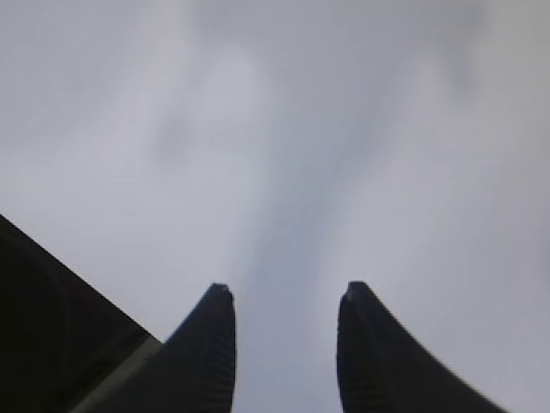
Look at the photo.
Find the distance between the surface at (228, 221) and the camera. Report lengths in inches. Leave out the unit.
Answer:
12.6
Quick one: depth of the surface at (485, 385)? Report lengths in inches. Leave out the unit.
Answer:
12.7
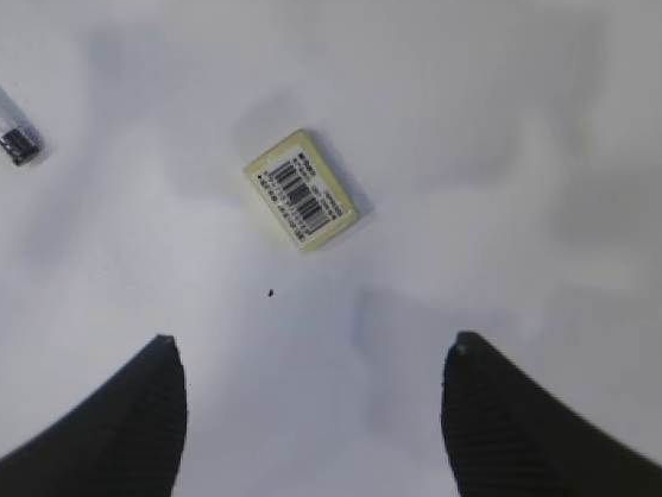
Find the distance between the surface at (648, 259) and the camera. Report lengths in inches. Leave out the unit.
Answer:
7.8
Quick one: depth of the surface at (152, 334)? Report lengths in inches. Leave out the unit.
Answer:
7.5
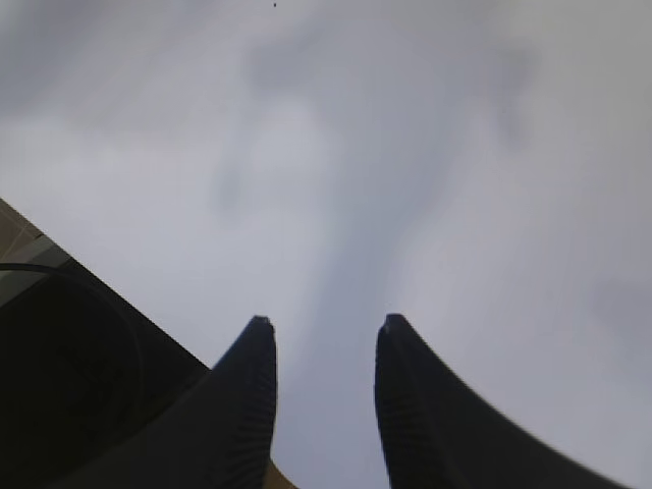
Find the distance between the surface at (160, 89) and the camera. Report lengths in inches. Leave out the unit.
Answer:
12.5
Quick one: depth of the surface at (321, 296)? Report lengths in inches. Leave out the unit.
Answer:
12.6
